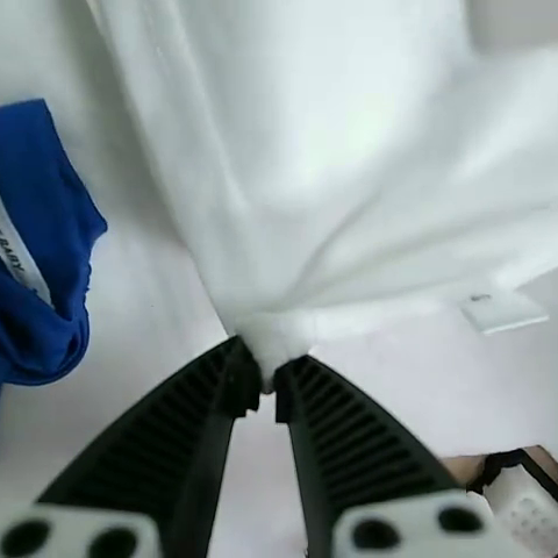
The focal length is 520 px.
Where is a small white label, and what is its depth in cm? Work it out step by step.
Pixel: (505, 312)
Edge pixels: (467, 317), (535, 302)
Span in the image = √((535 - 467)² + (317 - 302)²) = 70 px
True span ≈ 2.7 cm
Depth = focal length × true span / span in the image = 520 × 2.7 / 70 = 20.1 cm
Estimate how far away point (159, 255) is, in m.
0.180
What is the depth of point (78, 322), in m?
0.165
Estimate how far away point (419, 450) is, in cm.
9.5
